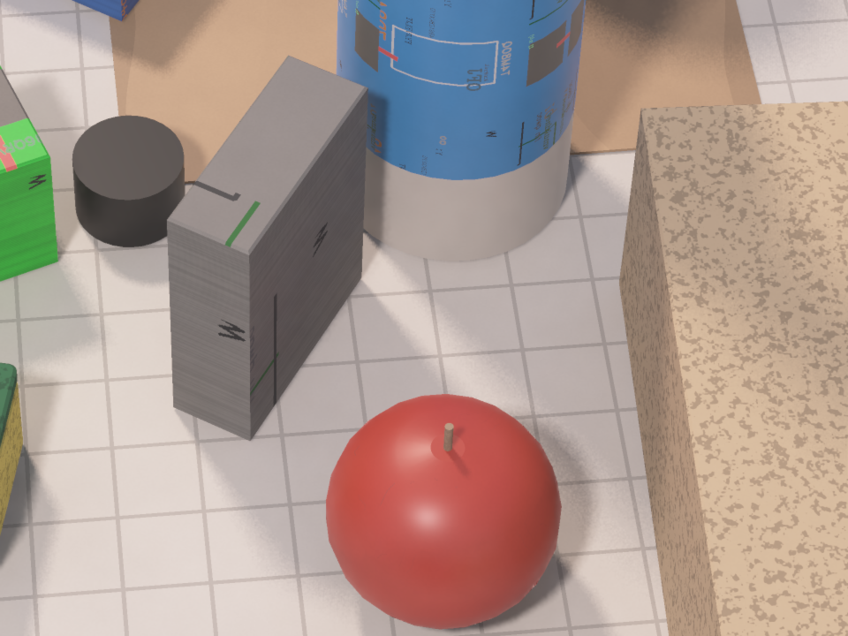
How far from the surface at (389, 595) is the box at pixel (267, 246) (inches)? Leave out the unit.
4.2

distance camera the surface at (483, 456)
Report lengths in inches. Leave out the unit.
39.6

Please tell me the depth of the cylinder at pixel (127, 179) as seen from the camera. Report lengths in inches. Leave out the unit.
43.9

What's the straight distance from the surface at (215, 464) over to the cylinder at pixel (127, 179) (inches)? Leave out the unit.
3.9

distance camera the box at pixel (267, 246)
Report lengths in inches. Leave out the unit.
40.3

